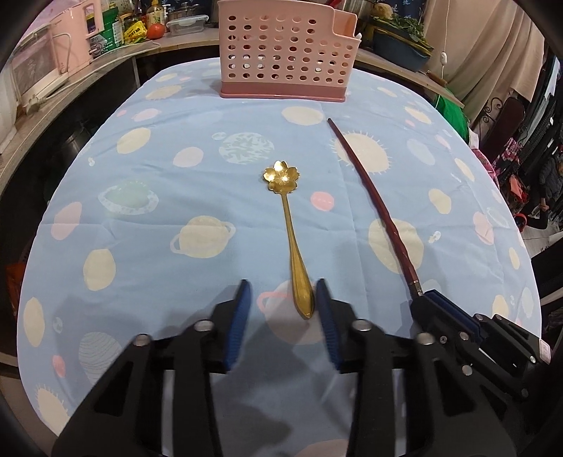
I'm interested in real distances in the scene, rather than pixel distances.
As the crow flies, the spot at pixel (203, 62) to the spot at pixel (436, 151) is 49.6 cm.
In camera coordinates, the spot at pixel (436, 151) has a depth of 24.2 cm.
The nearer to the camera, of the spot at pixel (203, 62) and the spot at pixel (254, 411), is the spot at pixel (254, 411).
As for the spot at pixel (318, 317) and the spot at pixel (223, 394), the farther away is the spot at pixel (318, 317).
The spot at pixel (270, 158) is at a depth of 18.8 cm.
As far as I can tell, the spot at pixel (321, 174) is 18.4 cm from the camera.
